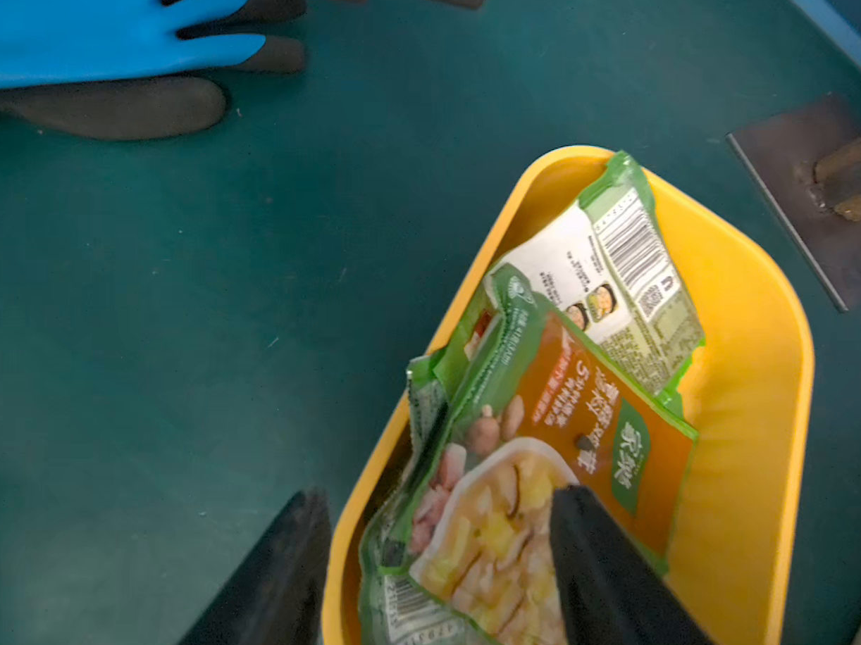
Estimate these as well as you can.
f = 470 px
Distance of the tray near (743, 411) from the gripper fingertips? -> 23.0 centimetres
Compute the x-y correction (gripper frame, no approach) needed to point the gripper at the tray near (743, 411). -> right 16.5 centimetres, down 9.5 centimetres
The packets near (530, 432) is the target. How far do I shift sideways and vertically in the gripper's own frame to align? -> right 4.0 centimetres, down 6.2 centimetres
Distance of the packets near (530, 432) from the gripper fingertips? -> 11.1 centimetres
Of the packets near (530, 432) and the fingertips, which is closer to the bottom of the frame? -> the fingertips
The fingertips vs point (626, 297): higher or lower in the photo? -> lower
